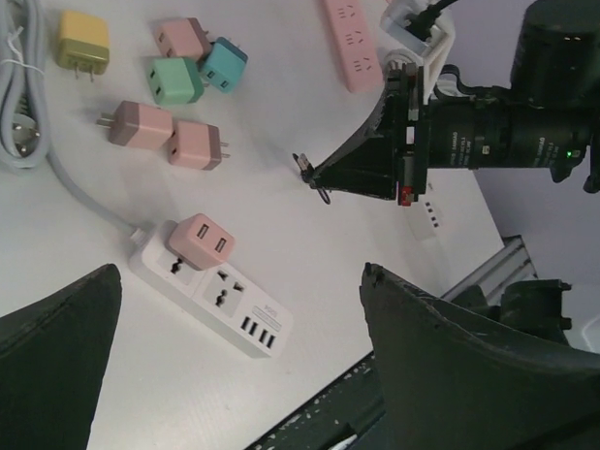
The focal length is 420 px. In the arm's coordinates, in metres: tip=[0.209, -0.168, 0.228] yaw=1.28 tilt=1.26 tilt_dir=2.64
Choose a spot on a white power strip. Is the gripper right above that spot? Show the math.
White power strip: pixel (215, 293)
Where the gripper would land: (89, 319)
Error right in the picture ≈ 0.096 m
Error up in the picture ≈ 0.025 m
Picture right, in the arm's axes = (cos(yaw), sin(yaw)) = (cos(1.28), sin(1.28)) = (0.287, 0.958)
Picture up, in the arm's axes = (-sin(yaw), cos(yaw)) = (-0.958, 0.287)
Move = error right × picture right + error up × picture up = 0.096 × (0.287, 0.958) + 0.025 × (-0.958, 0.287) = (0.004, 0.099) m
Target = tip + move = (0.209, -0.168) + (0.004, 0.099) = (0.213, -0.069) m
Length of the move = √(0.004² + 0.099²) = 0.099 m
Lined up (within 0.02 m)? 0.099 ≥ 0.02, so no
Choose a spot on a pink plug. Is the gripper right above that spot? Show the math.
Pink plug: pixel (201, 241)
Where the gripper would land: (89, 319)
Error right in the picture ≈ 0.058 m
Error up in the picture ≈ 0.054 m
Picture right, in the arm's axes = (cos(yaw), sin(yaw)) = (cos(1.28), sin(1.28)) = (0.287, 0.958)
Picture up, in the arm's axes = (-sin(yaw), cos(yaw)) = (-0.958, 0.287)
Move = error right × picture right + error up × picture up = 0.058 × (0.287, 0.958) + 0.054 × (-0.958, 0.287) = (-0.035, 0.071) m
Target = tip + move = (0.209, -0.168) + (-0.035, 0.071) = (0.174, -0.097) m
Length of the move = √((-0.035)² + 0.071²) = 0.079 m
Lined up (within 0.02 m)? 0.079 ≥ 0.02, so no
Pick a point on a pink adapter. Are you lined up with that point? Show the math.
Pink adapter: pixel (195, 144)
Where the gripper would land: (89, 319)
Error right in the picture ≈ 0.073 m
Error up in the picture ≈ 0.163 m
Picture right, in the arm's axes = (cos(yaw), sin(yaw)) = (cos(1.28), sin(1.28)) = (0.287, 0.958)
Picture up, in the arm's axes = (-sin(yaw), cos(yaw)) = (-0.958, 0.287)
Move = error right × picture right + error up × picture up = 0.073 × (0.287, 0.958) + 0.163 × (-0.958, 0.287) = (-0.135, 0.117) m
Target = tip + move = (0.209, -0.168) + (-0.135, 0.117) = (0.074, -0.051) m
Length of the move = √((-0.135)² + 0.117²) = 0.179 m
Lined up (within 0.02 m)? 0.179 ≥ 0.02, so no
